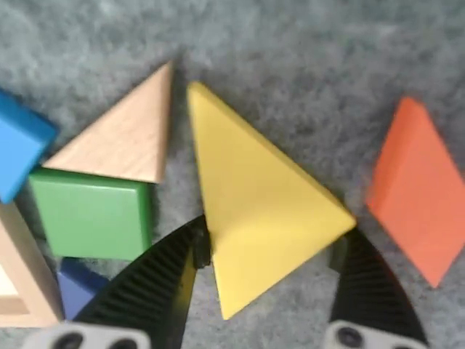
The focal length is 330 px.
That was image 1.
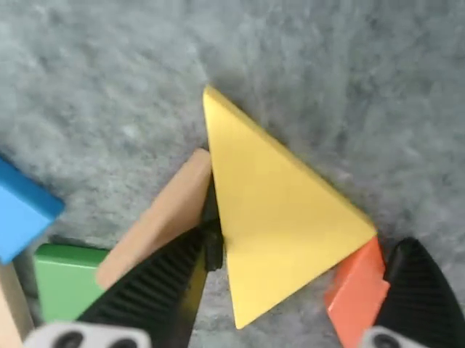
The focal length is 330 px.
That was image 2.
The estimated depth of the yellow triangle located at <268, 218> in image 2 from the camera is 10.2 cm.
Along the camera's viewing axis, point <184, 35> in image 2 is 8.3 cm out.
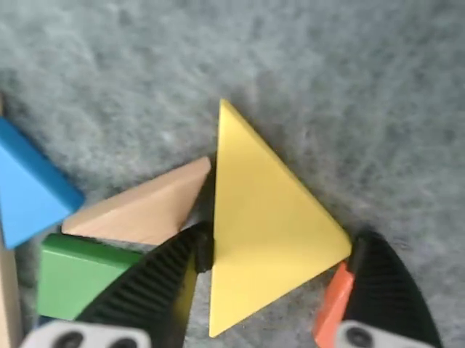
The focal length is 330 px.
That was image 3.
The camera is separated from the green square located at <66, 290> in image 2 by 12.1 cm.
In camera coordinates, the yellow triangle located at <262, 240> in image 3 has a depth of 10.7 cm.
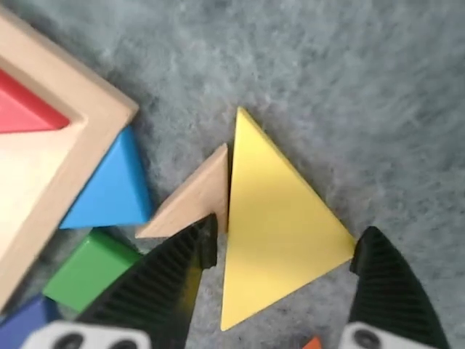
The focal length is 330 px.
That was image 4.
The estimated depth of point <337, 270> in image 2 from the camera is 11.6 cm.
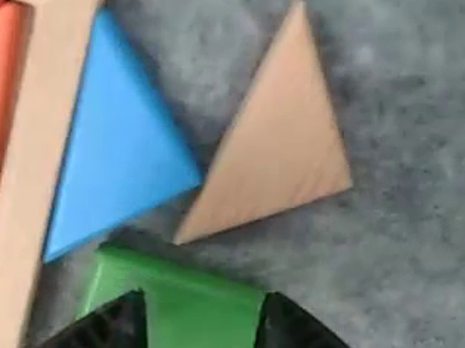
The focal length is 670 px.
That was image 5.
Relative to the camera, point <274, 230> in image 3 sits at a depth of 10.5 cm.
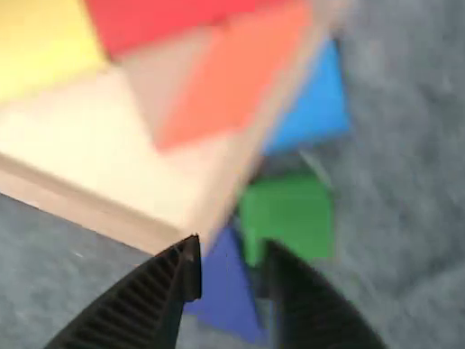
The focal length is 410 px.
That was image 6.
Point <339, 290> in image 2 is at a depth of 10.7 cm.
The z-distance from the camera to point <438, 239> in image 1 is 10.3 cm.
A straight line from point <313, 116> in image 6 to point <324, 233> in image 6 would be 4.7 cm long.
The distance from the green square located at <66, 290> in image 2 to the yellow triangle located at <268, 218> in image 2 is 8.0 cm.
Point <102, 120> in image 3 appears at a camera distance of 9.8 cm.
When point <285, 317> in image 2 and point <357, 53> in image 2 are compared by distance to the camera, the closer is point <357, 53> in image 2.
